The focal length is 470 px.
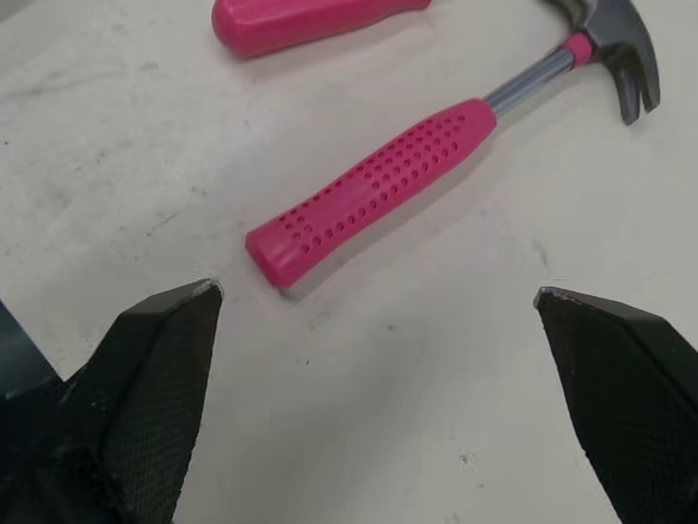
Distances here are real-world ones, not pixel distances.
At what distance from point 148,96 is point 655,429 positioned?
18.0cm

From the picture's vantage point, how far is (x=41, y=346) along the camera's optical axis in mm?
152

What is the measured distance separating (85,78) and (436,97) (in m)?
0.132

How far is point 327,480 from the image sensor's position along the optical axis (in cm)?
15.3

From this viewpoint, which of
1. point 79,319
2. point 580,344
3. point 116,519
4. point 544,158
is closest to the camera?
point 116,519

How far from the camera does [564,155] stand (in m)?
0.186

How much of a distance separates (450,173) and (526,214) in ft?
0.110

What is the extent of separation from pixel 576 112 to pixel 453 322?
103mm

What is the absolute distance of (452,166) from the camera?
0.565ft

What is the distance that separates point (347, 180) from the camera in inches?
6.28

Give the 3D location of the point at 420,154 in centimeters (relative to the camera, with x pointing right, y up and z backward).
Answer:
(2.5, 3.8, -16.4)

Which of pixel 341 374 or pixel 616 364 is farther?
pixel 341 374

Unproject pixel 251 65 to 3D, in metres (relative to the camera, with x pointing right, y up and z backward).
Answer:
(-0.037, 0.075, -0.178)

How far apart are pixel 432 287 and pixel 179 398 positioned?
111mm

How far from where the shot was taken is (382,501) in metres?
0.154

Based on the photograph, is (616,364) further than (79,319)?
No

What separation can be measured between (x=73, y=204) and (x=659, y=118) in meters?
0.233

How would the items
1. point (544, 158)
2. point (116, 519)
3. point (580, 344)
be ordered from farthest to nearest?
point (544, 158) > point (580, 344) > point (116, 519)

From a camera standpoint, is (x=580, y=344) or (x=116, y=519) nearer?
(x=116, y=519)

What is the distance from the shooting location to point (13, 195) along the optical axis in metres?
0.160

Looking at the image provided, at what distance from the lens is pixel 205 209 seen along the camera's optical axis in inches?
6.54

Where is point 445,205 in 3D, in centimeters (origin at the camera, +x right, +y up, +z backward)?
(3.6, 2.1, -17.6)

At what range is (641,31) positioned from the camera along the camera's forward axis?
185mm
